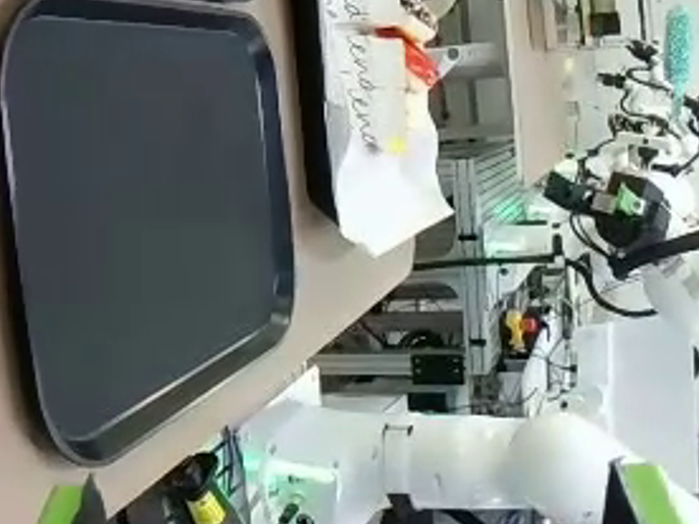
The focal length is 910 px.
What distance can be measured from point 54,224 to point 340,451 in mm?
638

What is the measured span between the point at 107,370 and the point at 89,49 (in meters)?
0.187

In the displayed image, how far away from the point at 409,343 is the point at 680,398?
0.854 metres

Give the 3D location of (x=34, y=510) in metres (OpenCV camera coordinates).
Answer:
(-0.165, 0.131, 0.449)

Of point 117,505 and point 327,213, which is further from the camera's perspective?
point 327,213

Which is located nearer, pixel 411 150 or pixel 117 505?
pixel 117 505

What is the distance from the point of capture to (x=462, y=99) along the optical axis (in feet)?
9.316

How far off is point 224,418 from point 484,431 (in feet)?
1.439

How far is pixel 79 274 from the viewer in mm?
496

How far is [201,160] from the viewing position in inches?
25.05

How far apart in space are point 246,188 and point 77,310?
9.51 inches

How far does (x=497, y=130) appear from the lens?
2.765m

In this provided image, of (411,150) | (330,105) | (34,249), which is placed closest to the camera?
(34,249)

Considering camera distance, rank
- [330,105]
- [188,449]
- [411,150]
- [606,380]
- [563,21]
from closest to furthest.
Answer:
[188,449] → [330,105] → [411,150] → [606,380] → [563,21]

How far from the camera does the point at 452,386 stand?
2727 mm

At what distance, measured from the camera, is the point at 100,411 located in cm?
50.7

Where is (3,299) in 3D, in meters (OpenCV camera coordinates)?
(-0.173, 0.020, 0.435)

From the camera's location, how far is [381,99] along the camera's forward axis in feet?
2.798

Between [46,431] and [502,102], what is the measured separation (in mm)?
2396

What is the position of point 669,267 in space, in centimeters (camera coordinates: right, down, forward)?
(37.3, 0.8, 102.0)

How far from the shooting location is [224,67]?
0.675 metres

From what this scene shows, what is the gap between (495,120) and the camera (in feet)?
9.087
